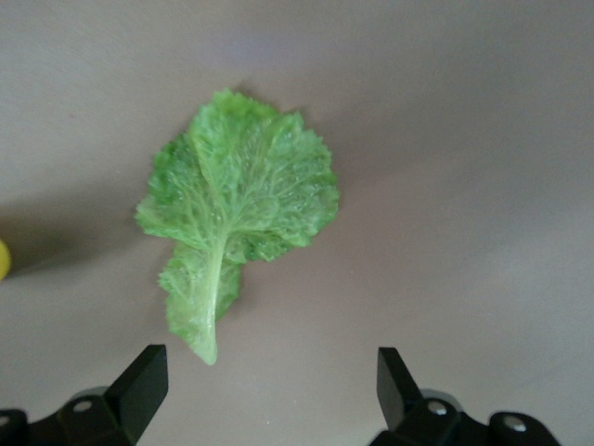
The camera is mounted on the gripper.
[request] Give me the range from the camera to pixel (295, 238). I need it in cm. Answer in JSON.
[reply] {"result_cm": 24}
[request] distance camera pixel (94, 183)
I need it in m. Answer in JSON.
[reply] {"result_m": 0.22}
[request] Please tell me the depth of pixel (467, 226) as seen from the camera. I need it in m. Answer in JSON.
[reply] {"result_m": 0.28}
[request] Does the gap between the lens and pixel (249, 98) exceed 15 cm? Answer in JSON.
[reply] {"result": true}
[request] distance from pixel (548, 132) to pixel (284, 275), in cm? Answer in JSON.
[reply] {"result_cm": 22}
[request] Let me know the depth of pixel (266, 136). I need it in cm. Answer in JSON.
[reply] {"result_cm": 21}
